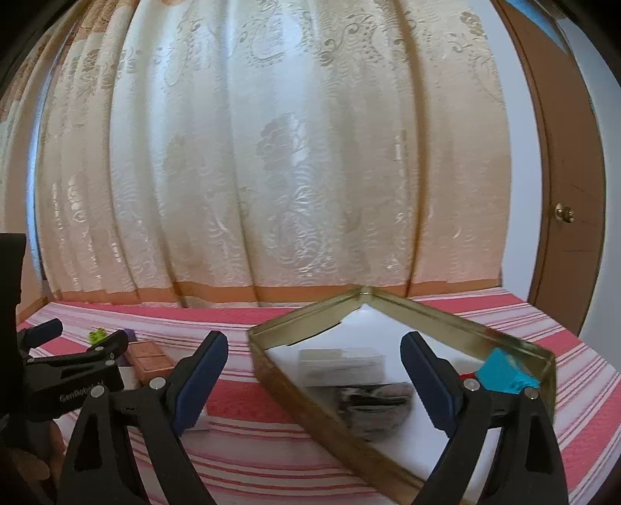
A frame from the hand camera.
The cream patterned curtain located at column 271, row 175 and the pink box located at column 149, row 359: distance? Report lengths in inches. Answer in JSON. -> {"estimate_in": 11.6}
Estimate the camera's range to the white box located at column 337, row 361. Report lengths in inches. Answer in JSON. -> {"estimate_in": 7.1}
Checking: how far is the cream patterned curtain located at column 271, row 175 from my camera right now? Report lengths in inches. Answer in JSON. -> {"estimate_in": 13.1}
Along the viewing direction, how far away is the pink box located at column 149, row 359? Report lengths in inches. Answer in JSON. -> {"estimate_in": 7.8}
Farther one, pixel column 356, row 418 or pixel column 302, row 310? Answer in JSON. -> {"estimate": "pixel column 302, row 310"}
